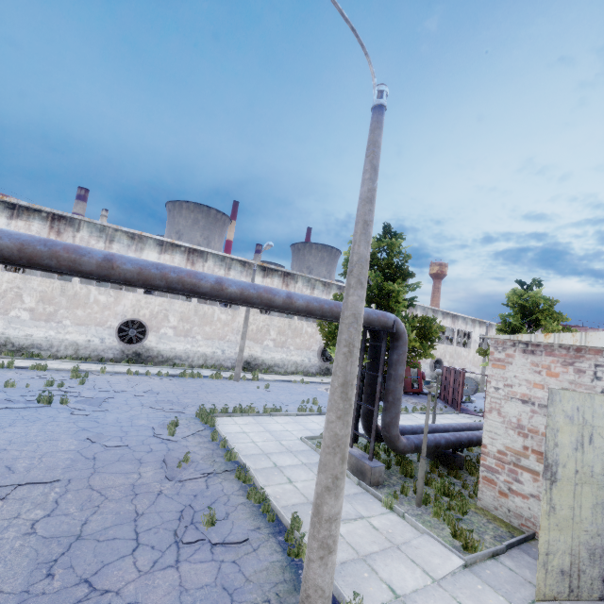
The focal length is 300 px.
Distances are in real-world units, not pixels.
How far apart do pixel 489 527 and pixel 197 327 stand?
22.6 m

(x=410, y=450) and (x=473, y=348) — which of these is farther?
(x=473, y=348)

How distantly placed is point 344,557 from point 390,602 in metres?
1.12

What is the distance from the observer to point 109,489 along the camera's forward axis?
717 cm

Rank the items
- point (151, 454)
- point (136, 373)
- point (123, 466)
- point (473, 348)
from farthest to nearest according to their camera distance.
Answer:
point (473, 348), point (136, 373), point (151, 454), point (123, 466)

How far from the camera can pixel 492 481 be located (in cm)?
880

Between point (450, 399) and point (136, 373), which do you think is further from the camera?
point (450, 399)

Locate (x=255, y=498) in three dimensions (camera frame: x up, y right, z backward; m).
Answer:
(-4.87, -1.16, -7.48)

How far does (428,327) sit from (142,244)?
21.6 metres

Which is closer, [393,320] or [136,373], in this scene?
[393,320]

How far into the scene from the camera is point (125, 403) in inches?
537

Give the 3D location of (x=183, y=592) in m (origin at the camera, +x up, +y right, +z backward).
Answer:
(-4.61, -1.88, -4.80)

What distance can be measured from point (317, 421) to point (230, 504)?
27.7 ft

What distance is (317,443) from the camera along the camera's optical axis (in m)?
11.4

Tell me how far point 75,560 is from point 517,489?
10.2 meters

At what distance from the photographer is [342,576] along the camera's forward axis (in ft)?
18.3

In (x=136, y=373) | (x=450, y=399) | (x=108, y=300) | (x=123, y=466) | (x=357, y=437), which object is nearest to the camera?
(x=123, y=466)

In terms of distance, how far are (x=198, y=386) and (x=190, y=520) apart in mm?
13239

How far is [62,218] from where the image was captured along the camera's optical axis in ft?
69.1

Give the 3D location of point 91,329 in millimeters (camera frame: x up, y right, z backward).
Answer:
(-2008, -15213, -21781)

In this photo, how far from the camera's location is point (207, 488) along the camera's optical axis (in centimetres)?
782

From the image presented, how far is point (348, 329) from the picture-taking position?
4.98 meters

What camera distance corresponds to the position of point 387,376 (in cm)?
1020
